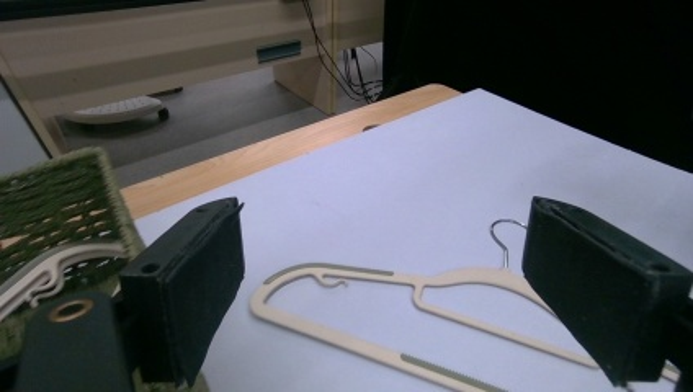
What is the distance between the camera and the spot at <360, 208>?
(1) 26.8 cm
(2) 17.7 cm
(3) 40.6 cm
(3)

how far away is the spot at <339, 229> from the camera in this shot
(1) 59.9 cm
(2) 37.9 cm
(2)

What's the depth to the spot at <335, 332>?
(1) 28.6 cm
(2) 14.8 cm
(1)

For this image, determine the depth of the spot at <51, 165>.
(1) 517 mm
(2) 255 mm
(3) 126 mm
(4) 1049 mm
(2)

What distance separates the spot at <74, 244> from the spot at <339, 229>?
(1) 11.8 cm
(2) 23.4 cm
(2)

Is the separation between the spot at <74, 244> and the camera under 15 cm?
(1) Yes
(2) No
(2)

